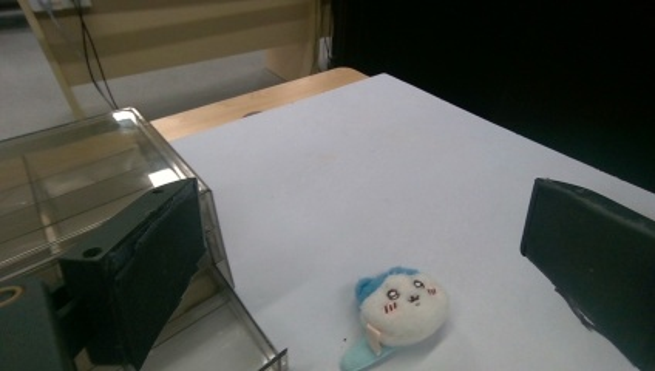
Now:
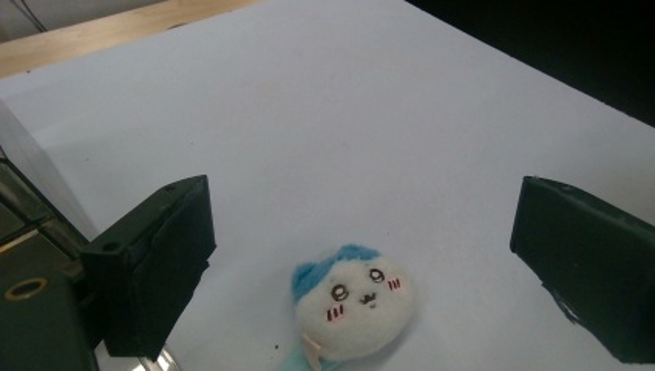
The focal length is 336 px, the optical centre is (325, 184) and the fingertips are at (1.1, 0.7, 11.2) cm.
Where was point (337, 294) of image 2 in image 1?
[391, 295]
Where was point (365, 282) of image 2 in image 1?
[411, 288]
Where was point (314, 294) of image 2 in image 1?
[374, 296]
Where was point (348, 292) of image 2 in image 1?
[399, 294]
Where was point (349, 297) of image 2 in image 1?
[400, 297]
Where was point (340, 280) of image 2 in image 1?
[393, 286]
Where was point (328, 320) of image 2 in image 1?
[385, 313]
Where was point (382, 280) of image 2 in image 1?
[423, 288]
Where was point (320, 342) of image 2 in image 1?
[380, 328]
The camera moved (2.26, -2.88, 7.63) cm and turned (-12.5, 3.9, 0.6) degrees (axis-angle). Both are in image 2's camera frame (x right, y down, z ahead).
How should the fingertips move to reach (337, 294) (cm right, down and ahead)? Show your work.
In image 1: (391, 295)
Lens distortion: small
With the camera's turn undone = (391, 295) rotated by (12.5, -3.9, -0.6) degrees = (366, 217)
Disparity in y = 217 - 294 = -77 px
Pixels from centre = 217 - 184 = 33 px
Depth = (focal length · move down - pixels from centre · move ahead) / disparity = (336 · (-2.88) - 33 · 7.63) / (-77) = (-967.68 - 251.79) / (-77) = -1219.47 / (-77) = 15.8 cm
Right of the camera = (x - centre x) · depth / focal length = (337 - 325) · 15.8 / 336 = 0.6 cm
Down from the camera = (y - centre y) · depth / focal length = (294 - 184) · 15.8 / 336 = 5.2 cm
From the fingertips = (right, down, depth) - fingertips = (0.6, 5.2, 15.8) - (1.1, 0.7, 11.2) = (-0.5, 4.5, 4.6) cm
If I closed now, would that point be between the fingertips? no
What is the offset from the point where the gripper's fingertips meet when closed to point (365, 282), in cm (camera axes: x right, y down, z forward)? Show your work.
In image 1: (411, 288)
Lens distortion: small
With the camera's turn undone = (411, 288) rotated by (12.5, -3.9, -0.6) degrees = (385, 210)
Disparity in y = 210 - 282 = -72 px
Pixels from centre = 210 - 184 = 26 px
Depth = (focal length · move down - pixels from centre · move ahead) / disparity = (336 · (-2.88) - 26 · 7.63) / (-72) = (-967.68 - 198.38) / (-72) = -1166.06 / (-72) = 16.2 cm
Right of the camera = (x - centre x) · depth / focal length = (365 - 325) · 16.2 / 336 = 1.9 cm
Down from the camera = (y - centre y) · depth / focal length = (282 - 184) · 16.2 / 336 = 4.7 cm
From the fingertips = (right, down, depth) - fingertips = (1.9, 4.7, 16.2) - (1.1, 0.7, 11.2) = (0.8, 4.0, 5.0) cm
If I closed now, would that point be between the fingertips? no
